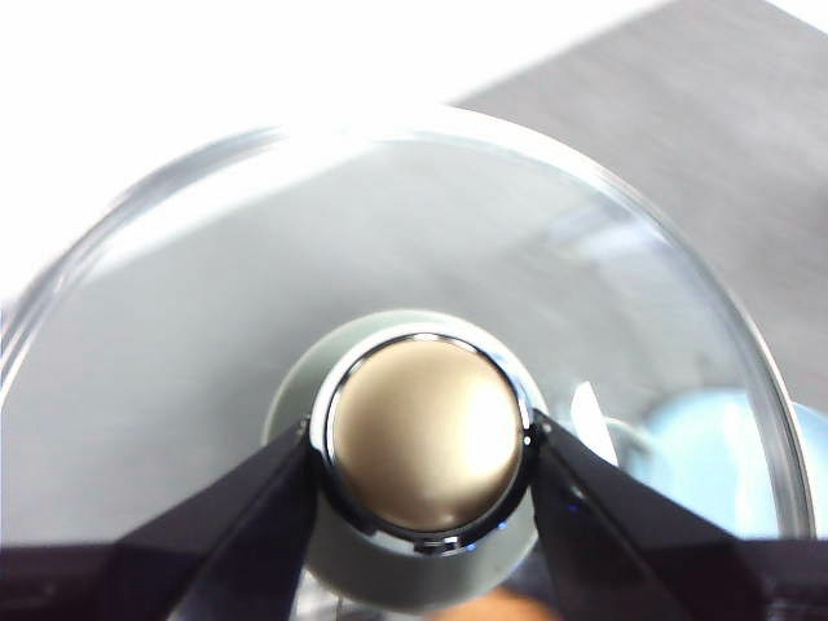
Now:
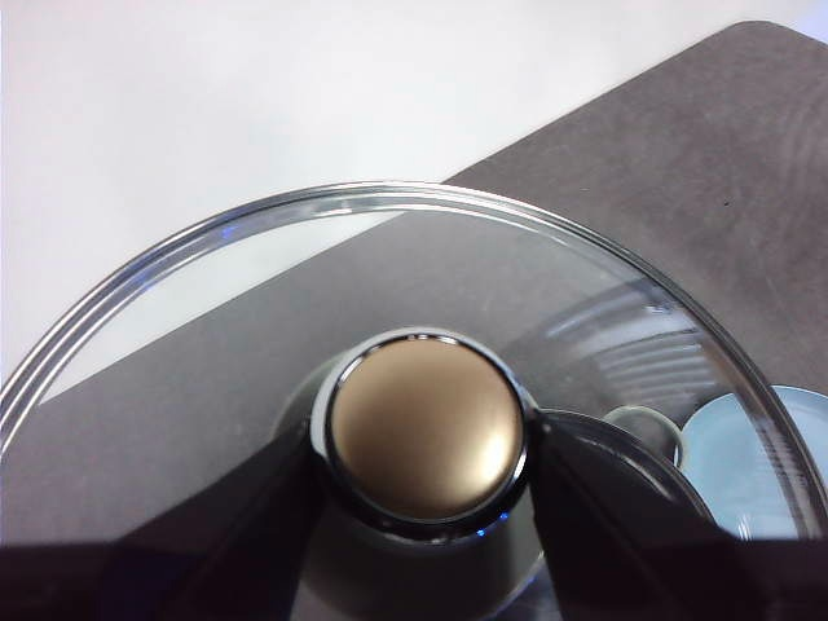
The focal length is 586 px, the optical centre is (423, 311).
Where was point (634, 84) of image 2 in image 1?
[607, 42]
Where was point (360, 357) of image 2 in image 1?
moved
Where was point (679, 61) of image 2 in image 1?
[656, 21]
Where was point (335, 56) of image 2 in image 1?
out of view
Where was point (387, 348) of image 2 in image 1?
moved
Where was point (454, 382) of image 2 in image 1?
moved
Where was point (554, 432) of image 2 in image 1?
on the gripper
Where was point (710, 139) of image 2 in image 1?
[687, 109]
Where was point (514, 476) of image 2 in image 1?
moved
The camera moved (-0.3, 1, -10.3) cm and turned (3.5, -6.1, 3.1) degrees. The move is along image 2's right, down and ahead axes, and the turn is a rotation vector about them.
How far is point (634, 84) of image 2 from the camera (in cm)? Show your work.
In image 1: (607, 42)
Lens distortion: small
Without the rotation = (607, 42) rotated by (-3.5, 6.1, -3.1) degrees = (658, 64)
Parallax in x = 658 - 634 = 24 px
Pixels from centre = 658 - 423 = 235 px
Depth = (focal length * move right - pixels from centre * move ahead) / parallax = (586 * (-0.3) - 235 * (-10.3)) / 24 = (-175.8 - (-2420.5)) / 24 = 2244.7 / 24 = 93.5 cm
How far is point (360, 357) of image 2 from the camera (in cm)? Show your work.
In image 1: it moved, so can't triangulate
Depth by eye: about 11.3 cm
